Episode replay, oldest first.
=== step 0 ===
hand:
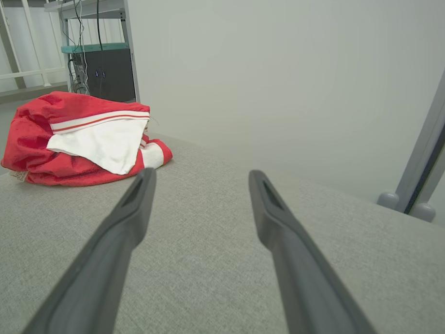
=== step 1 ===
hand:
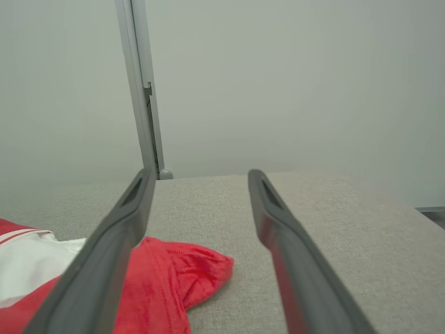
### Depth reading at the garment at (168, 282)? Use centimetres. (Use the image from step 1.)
18.9 cm

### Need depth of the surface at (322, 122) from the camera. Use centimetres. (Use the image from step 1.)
69.3 cm

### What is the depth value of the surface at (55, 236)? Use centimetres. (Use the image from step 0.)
25.9 cm

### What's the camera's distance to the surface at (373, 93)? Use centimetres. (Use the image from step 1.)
66.7 cm

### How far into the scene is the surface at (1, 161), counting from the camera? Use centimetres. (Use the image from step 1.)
65.6 cm

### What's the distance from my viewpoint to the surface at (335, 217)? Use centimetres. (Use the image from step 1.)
32.1 cm

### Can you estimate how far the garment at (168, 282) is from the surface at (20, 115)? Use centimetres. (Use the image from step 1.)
70.5 cm

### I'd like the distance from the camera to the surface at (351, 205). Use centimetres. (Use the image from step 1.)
34.9 cm

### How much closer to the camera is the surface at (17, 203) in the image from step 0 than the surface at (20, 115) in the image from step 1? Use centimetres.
29.3 cm

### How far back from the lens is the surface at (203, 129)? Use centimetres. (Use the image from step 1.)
67.6 cm

